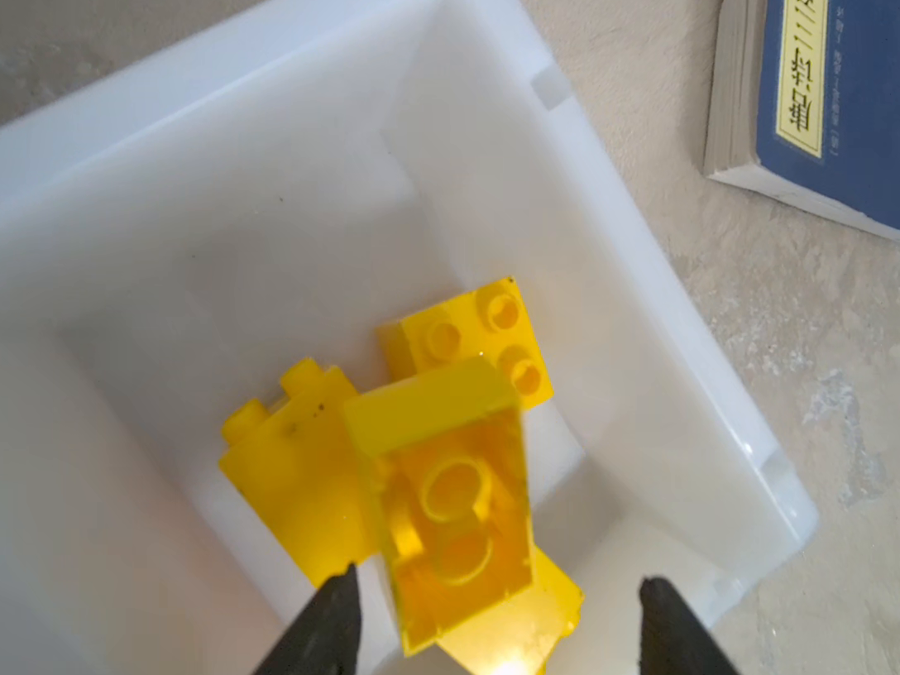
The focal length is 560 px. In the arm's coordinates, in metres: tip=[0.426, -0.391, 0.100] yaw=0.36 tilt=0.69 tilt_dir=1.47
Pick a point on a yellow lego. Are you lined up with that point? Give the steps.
Yellow lego: pixel (471, 325)
Spot straight below the gripper: (466, 579)
Gap right in the image ~ 0.006 m
Gap up in the image ~ 0.049 m
Image right, in the arm's axes = (cos(yaw), sin(yaw)) = (cos(0.36), sin(0.36)) = (0.936, 0.352)
Image up, in the arm's axes = (-sin(yaw), cos(yaw)) = (-0.352, 0.936)
Move = gap right * image right + gap up * image up = 0.006 * (0.936, 0.352) + 0.049 * (-0.352, 0.936) = (-0.012, 0.048) m
Target = tip + move = (0.426, -0.391) + (-0.012, 0.048) = (0.414, -0.343) m
Distance to move = sqrt((-0.012)**2 + 0.048**2) = 0.049 m
Lined up (within 0.02 m)? 0.049 >= 0.02, so no
